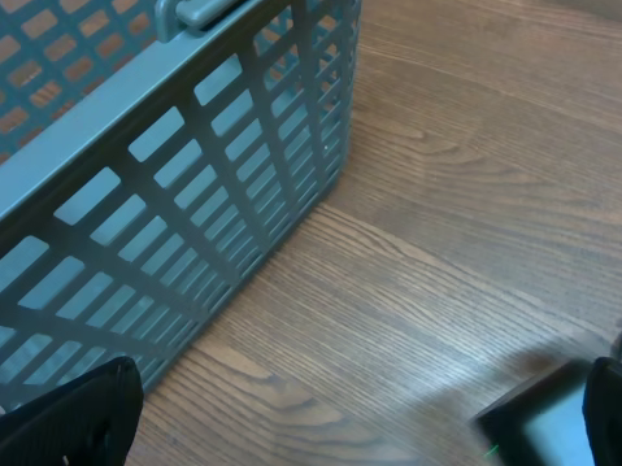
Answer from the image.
The basket at x=129, y=218 sideways from the fingers: how far, in cm?
Answer: left: 10.0
Is the basket at x=129, y=218 still farther away than 20 cm along the line the tool tip is pointing?
Answer: no
